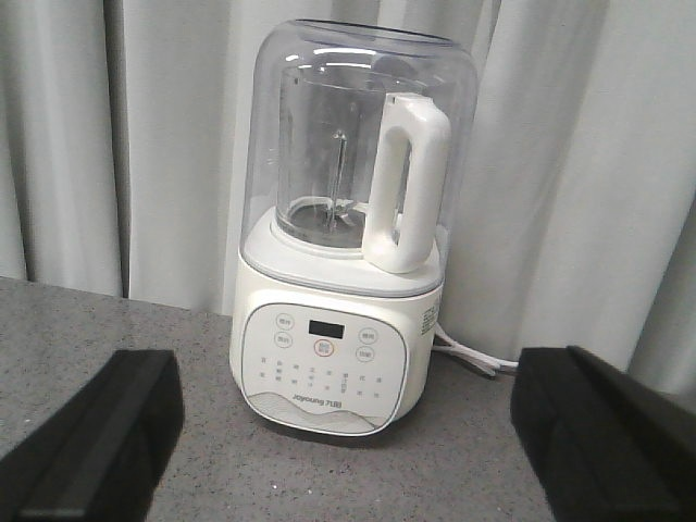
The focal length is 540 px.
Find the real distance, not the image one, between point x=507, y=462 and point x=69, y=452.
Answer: 0.523m
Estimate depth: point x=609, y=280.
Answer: 0.624m
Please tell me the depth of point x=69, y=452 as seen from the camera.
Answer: 0.076m
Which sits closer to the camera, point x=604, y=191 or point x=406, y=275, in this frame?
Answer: point x=406, y=275
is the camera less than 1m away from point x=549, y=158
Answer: yes
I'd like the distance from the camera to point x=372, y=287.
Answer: 0.460m
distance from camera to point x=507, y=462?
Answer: 0.525m
